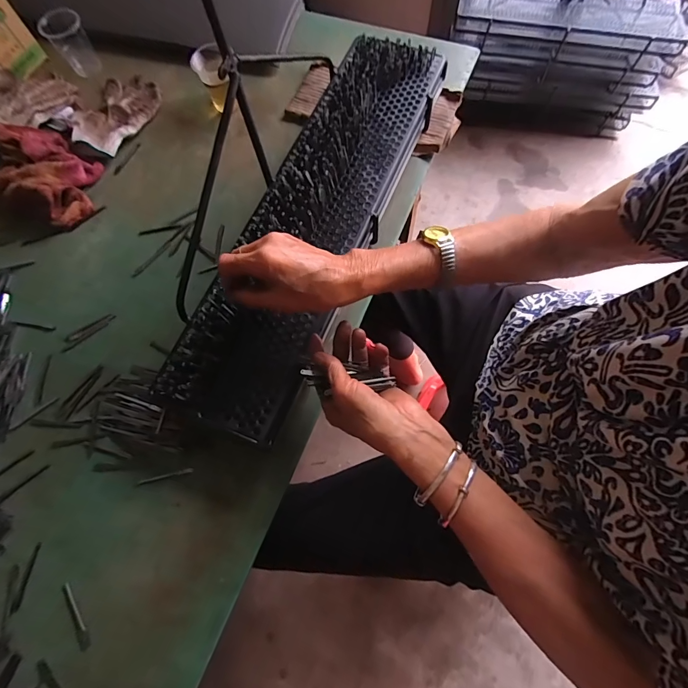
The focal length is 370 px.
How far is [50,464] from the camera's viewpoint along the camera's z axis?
1.472 feet

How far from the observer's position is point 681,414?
22.2 cm

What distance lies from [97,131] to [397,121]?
1.596 feet

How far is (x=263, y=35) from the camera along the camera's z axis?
2.336 ft

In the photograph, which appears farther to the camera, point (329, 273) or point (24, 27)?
point (24, 27)

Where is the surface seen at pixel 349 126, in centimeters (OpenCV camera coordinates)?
(0.7, -28.9, 49.6)

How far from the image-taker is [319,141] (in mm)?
490

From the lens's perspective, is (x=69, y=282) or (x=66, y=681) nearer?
(x=66, y=681)

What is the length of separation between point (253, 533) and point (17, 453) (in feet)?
1.014

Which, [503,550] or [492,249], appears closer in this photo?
[503,550]

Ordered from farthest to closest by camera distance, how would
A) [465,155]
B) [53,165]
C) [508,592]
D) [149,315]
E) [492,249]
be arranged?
[465,155]
[53,165]
[149,315]
[492,249]
[508,592]

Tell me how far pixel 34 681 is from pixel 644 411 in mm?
598

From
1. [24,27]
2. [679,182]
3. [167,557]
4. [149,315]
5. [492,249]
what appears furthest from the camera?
[24,27]

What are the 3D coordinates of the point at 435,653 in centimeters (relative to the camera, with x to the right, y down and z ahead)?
(21.1, 71.3, 85.9)

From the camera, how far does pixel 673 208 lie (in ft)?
0.826

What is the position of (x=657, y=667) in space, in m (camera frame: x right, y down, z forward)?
(0.199, 0.205, 0.236)

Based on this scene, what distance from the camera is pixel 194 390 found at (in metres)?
0.390

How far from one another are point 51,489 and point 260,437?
27.0cm

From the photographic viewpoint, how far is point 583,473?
0.296 m

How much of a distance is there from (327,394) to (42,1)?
3.014 ft

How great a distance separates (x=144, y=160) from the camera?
61.0 centimetres

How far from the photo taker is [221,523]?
42.1cm

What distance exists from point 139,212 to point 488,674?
1.169 meters
